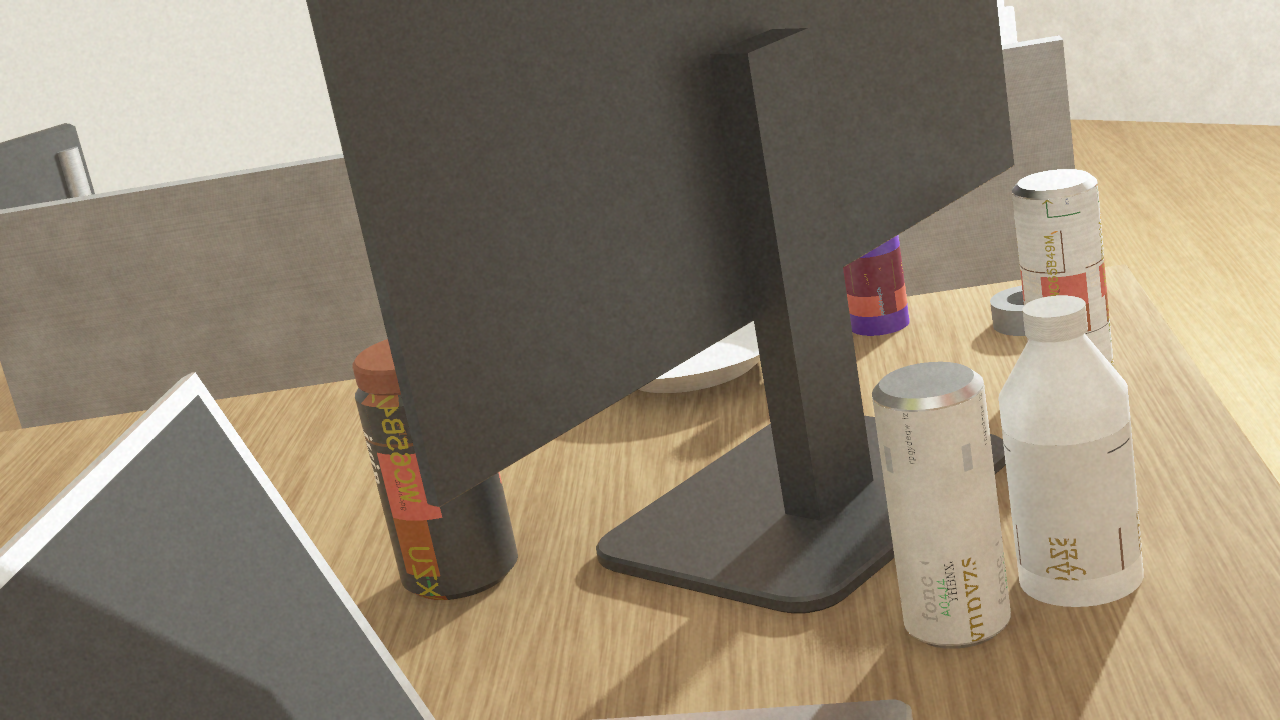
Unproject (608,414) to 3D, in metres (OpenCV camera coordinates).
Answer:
(-0.022, 0.039, 1.220)

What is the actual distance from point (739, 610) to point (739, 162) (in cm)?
23.9

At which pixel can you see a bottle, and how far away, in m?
(1070, 463), 0.835 m

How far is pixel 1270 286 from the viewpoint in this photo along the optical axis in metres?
3.285

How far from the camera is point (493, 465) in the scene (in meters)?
0.818

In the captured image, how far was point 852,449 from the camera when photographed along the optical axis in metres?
0.999

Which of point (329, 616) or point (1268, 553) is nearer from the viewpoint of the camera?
point (329, 616)

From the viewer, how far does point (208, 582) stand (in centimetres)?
72.6

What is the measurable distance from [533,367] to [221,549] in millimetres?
175

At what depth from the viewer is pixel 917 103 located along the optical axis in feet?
3.487

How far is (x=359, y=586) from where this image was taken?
1031 millimetres

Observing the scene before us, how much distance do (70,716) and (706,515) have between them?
46.6 cm

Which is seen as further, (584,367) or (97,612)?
(584,367)

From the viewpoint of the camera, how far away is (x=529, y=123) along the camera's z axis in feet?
2.671

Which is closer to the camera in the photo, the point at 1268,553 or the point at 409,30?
the point at 409,30

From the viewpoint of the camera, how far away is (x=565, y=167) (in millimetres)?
835

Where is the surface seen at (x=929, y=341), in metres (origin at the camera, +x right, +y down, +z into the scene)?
(0.209, -0.013, 1.243)

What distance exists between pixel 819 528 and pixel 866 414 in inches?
7.19
